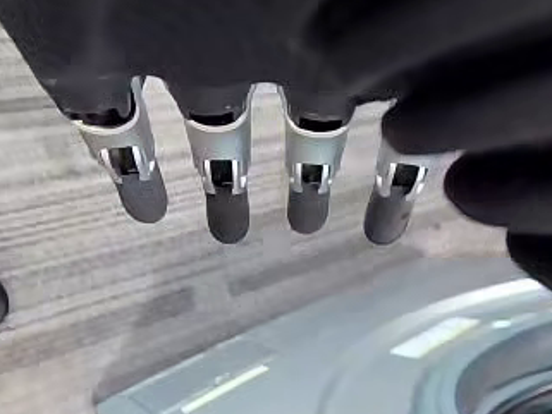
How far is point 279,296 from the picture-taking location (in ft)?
2.213

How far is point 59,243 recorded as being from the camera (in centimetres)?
56.4

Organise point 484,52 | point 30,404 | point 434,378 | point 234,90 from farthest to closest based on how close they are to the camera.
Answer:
point 30,404, point 434,378, point 234,90, point 484,52

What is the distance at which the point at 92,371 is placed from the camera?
561mm

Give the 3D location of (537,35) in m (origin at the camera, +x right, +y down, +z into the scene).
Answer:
(0.023, -0.015, 0.047)

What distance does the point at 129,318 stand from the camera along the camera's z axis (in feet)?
1.919

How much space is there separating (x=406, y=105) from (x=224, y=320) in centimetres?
59.8

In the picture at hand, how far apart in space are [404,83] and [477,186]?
0.015 metres

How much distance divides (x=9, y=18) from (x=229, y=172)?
85mm

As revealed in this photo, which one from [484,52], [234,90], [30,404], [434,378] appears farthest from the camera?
[30,404]

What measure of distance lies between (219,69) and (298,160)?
0.083 m

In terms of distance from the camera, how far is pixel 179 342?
607 mm

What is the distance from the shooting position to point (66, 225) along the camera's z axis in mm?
569

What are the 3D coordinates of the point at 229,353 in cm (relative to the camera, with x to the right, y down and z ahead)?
(-5.2, 16.1, 56.1)

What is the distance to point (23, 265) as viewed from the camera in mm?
549

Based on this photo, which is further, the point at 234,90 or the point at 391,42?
the point at 234,90

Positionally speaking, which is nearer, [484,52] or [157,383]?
[484,52]

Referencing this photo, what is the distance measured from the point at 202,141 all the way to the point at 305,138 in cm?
2.8

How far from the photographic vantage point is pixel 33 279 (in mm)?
552

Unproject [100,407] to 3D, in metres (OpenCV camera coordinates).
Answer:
(-0.185, 0.212, 0.539)

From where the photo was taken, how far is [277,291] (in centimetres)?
67.3

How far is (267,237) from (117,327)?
8.24 inches

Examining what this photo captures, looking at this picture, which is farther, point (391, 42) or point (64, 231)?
point (64, 231)
